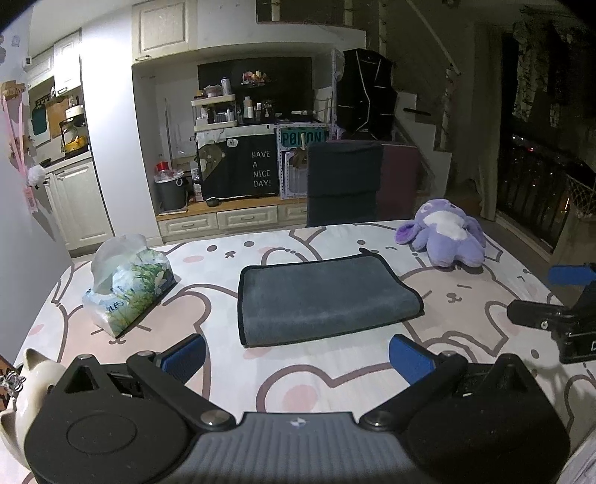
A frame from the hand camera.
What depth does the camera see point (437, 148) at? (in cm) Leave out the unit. 208.0
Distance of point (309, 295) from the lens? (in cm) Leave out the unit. 47.5
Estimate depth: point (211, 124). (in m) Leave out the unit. 1.775
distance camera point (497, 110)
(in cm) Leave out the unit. 190.5
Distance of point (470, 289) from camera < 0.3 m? Nope.
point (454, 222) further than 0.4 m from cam Yep.
